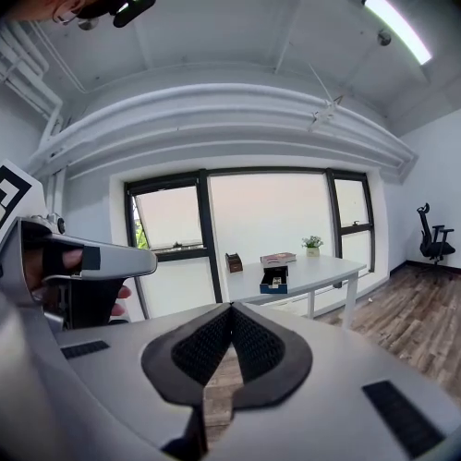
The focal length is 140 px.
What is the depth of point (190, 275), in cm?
149.3
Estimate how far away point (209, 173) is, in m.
1.45
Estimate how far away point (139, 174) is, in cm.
121.2
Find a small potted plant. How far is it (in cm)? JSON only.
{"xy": [313, 244], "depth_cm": 111.6}
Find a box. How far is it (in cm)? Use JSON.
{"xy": [280, 272], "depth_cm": 80.4}
